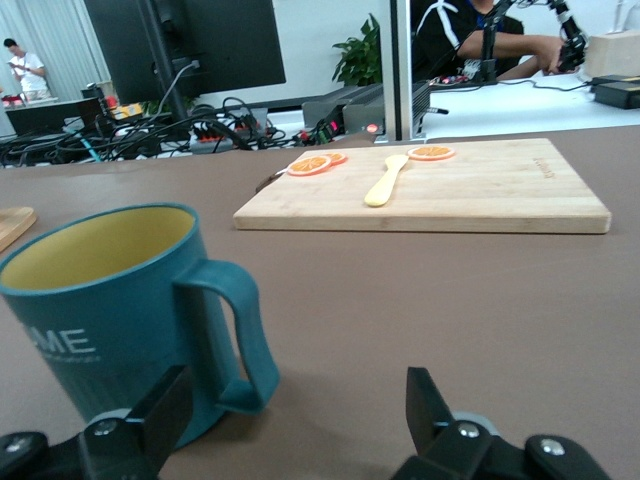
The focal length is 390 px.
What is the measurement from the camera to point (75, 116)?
3.161 ft

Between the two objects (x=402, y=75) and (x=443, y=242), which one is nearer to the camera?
(x=443, y=242)

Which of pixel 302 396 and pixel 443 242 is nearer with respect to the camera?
pixel 302 396

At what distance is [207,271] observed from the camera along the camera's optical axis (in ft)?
0.514

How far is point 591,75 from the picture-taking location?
0.968 metres

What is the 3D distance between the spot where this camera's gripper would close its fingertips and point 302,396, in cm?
3.8

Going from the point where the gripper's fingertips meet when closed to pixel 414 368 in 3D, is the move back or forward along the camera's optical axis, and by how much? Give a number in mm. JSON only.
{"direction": "back", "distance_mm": 19}

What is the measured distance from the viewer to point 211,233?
0.401m

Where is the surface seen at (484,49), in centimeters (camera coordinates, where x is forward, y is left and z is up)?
(119.7, -50.3, 60.7)

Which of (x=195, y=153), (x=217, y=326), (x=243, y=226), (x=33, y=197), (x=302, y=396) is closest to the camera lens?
(x=217, y=326)

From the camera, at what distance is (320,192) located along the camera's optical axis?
419mm

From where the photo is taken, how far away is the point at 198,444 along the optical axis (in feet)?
0.599

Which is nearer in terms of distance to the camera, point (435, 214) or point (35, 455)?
point (35, 455)

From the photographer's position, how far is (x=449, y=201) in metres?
0.352

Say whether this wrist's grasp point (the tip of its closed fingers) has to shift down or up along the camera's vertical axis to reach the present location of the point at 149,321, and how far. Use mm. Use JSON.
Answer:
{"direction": "up", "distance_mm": 32}

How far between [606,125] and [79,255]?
2.311 feet

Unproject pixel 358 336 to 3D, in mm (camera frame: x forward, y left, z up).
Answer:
(234, -21, -55)

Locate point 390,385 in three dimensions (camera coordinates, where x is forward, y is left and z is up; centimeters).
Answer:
(19.8, -3.5, -7.2)

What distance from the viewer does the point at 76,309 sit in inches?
5.35

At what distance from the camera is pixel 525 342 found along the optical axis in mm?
211

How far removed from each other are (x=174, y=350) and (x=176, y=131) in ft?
2.637

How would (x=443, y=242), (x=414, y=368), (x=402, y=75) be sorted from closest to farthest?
(x=414, y=368)
(x=443, y=242)
(x=402, y=75)

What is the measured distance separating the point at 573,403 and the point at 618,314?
0.080 m

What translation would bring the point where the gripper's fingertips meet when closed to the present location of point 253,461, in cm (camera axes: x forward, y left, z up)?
(0.6, 2.0, -3.4)

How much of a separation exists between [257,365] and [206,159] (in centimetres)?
59.9

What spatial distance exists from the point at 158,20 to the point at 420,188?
835mm

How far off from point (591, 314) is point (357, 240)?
180mm
